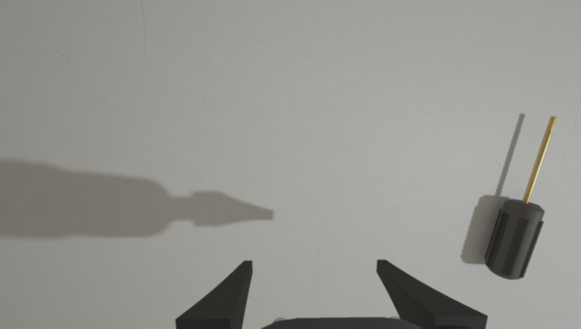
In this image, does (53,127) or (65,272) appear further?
(65,272)

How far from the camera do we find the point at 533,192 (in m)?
0.165

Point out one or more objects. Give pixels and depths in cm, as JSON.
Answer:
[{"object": "screwdriver", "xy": [518, 226], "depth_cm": 15.0}]

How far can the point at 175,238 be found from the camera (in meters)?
0.163

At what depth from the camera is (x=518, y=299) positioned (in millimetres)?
185

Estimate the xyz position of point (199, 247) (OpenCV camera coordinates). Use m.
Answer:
(-0.073, 0.067, 0.165)

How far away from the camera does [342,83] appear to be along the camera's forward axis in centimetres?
14.5

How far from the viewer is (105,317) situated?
175mm

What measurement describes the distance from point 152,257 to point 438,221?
233 millimetres

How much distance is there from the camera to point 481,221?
16.9cm

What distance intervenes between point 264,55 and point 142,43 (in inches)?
3.15

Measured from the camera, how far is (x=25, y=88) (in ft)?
0.455

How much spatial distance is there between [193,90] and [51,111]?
0.099 metres

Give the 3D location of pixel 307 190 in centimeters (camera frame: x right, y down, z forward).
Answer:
(1.3, 2.0, 15.9)

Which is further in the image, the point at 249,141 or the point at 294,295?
the point at 294,295

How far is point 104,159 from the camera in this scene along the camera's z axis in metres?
0.149

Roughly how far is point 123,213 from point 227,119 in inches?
4.27
